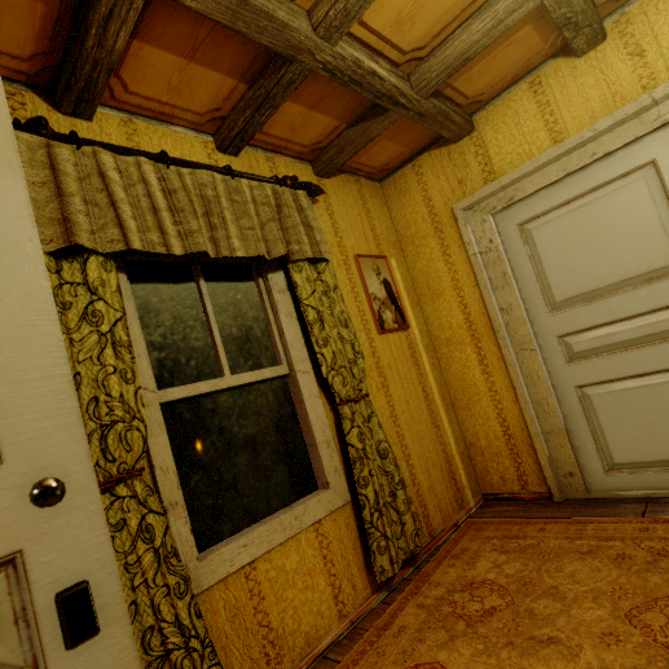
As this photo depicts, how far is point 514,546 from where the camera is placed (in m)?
2.55

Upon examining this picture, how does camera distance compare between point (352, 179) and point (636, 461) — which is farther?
point (352, 179)

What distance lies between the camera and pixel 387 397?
2.97 metres

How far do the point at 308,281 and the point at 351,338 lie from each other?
1.51 feet

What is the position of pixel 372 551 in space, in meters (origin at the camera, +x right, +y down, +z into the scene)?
(0.20, 1.23, 2.29)

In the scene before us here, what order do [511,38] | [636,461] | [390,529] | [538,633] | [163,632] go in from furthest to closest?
[636,461] > [511,38] > [390,529] > [538,633] > [163,632]

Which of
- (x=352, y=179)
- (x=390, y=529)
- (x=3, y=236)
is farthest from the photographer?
(x=352, y=179)

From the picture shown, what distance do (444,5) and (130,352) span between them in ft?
7.48

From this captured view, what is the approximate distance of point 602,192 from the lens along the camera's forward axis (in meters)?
2.85

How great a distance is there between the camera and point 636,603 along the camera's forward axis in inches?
70.6

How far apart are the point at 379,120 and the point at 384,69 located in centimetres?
38

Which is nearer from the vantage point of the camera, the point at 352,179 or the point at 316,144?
the point at 316,144

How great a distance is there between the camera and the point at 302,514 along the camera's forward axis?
2.13 m

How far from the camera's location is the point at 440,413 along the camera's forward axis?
11.2 ft

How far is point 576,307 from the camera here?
9.79 feet

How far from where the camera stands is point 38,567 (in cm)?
68

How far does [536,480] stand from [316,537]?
1.93m

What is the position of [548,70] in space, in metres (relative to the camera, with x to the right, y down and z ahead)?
(1.40, -1.73, 2.93)

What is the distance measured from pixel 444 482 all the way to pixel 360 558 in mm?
1079

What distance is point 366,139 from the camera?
2922 millimetres

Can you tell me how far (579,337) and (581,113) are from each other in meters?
1.44

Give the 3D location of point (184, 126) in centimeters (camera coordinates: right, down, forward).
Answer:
(-87, -119, 238)

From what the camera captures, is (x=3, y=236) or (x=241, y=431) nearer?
(x=3, y=236)
